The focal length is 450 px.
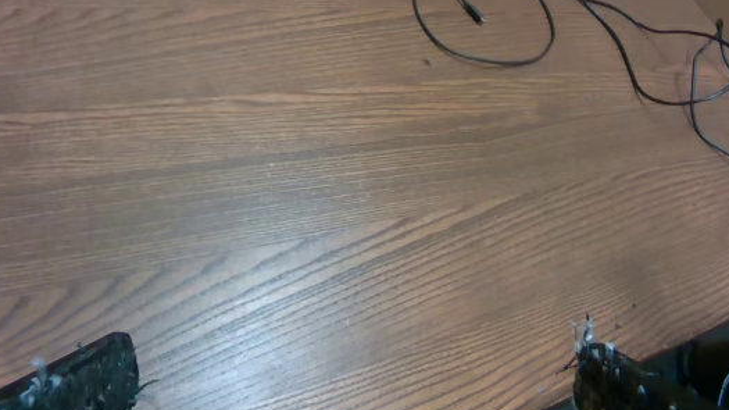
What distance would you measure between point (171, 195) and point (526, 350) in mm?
355

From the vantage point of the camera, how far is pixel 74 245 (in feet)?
1.138

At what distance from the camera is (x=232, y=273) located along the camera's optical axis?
0.375 m

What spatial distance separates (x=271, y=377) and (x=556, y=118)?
1.544 feet

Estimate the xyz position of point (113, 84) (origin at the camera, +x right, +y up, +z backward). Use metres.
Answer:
(-0.234, 0.113, -0.416)

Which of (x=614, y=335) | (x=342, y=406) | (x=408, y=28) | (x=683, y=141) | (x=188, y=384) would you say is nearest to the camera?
(x=188, y=384)

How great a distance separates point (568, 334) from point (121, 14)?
55.5cm

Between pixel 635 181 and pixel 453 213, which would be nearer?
pixel 453 213

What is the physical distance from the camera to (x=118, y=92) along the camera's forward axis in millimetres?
414

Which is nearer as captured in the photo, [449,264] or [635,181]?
[449,264]

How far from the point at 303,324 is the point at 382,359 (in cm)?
7.3

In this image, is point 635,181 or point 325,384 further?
point 635,181

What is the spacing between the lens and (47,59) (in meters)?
0.406

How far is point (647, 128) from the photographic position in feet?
2.109

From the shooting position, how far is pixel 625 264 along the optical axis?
1.689ft

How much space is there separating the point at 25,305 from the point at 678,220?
69.8cm

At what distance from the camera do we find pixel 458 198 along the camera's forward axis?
0.482 meters

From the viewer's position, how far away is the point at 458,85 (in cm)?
55.9

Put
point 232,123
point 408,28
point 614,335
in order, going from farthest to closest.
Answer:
point 408,28 → point 614,335 → point 232,123

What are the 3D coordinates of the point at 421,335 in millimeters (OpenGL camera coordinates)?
(51, -116, -403)

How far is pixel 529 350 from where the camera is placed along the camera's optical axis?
1.409 feet

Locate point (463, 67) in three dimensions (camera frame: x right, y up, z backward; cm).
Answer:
(12.6, 17.6, -57.6)

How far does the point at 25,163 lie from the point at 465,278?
39.7 cm
